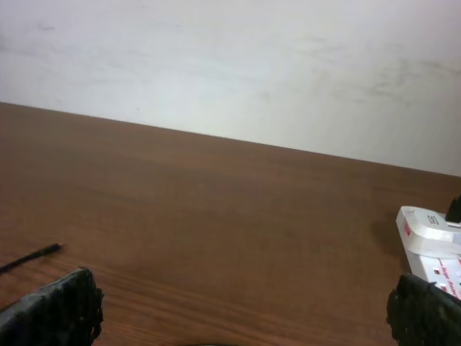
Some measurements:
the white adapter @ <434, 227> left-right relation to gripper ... right
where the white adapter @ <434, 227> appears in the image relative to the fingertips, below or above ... above
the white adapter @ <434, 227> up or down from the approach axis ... down
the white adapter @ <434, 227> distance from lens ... 33.2 centimeters
